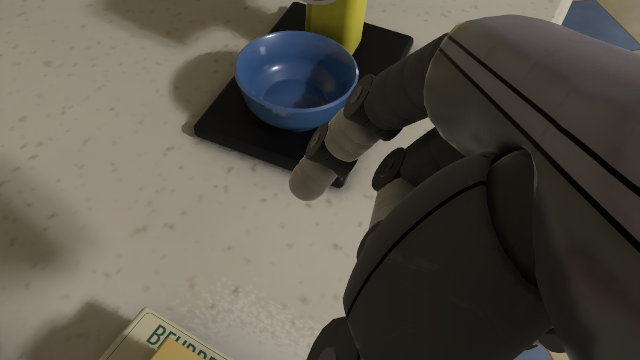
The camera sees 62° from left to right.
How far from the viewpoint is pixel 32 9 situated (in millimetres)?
522

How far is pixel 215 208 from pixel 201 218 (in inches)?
0.51

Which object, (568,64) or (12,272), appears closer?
(568,64)

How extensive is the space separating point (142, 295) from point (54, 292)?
2.18 inches

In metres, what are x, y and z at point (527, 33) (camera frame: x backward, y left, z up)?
(-0.097, -0.038, 0.027)

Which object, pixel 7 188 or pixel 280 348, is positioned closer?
pixel 280 348

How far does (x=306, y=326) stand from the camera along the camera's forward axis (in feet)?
1.116

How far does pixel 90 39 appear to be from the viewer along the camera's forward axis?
0.500 m

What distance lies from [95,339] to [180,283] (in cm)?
6.0

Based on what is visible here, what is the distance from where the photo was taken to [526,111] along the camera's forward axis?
0.080m

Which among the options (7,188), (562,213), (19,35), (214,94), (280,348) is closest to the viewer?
(562,213)

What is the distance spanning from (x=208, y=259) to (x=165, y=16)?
0.283 meters

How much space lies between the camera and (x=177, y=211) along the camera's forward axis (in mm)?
387

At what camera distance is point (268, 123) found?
41.0cm

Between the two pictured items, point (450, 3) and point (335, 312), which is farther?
point (450, 3)

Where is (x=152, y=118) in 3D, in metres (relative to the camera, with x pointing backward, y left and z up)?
(-0.443, 0.139, 0.051)

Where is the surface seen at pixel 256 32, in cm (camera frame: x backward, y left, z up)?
(-52.5, 6.2, 14.5)

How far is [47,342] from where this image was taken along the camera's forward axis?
0.322 meters

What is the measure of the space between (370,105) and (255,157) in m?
0.270

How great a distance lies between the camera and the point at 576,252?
5.9 centimetres

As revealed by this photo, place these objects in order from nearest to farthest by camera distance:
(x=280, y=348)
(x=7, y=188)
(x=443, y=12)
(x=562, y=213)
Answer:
(x=562, y=213) < (x=280, y=348) < (x=7, y=188) < (x=443, y=12)

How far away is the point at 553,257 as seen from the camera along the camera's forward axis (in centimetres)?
6.4

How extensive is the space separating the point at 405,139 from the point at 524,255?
38.2cm
